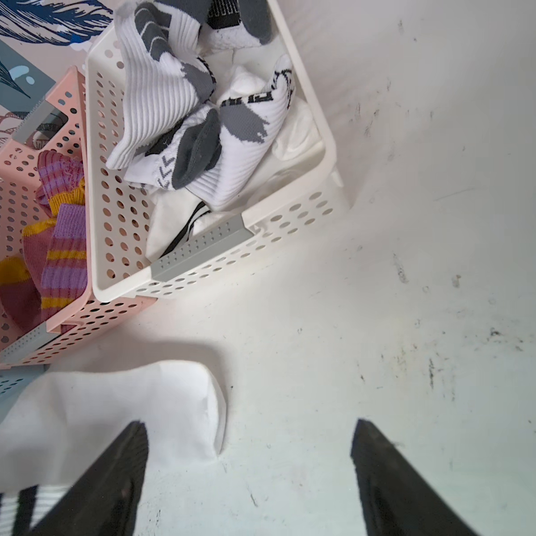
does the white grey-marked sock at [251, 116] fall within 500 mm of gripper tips Yes.
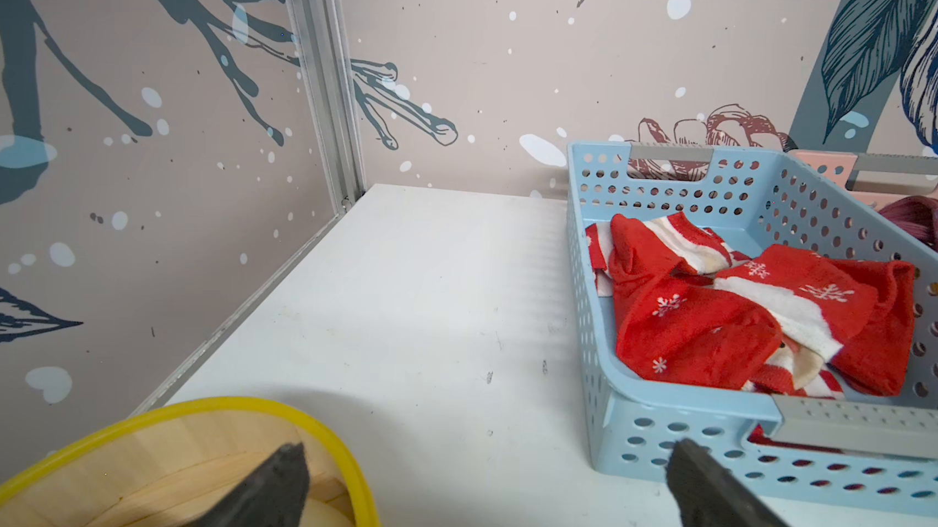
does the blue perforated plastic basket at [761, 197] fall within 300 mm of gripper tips No.
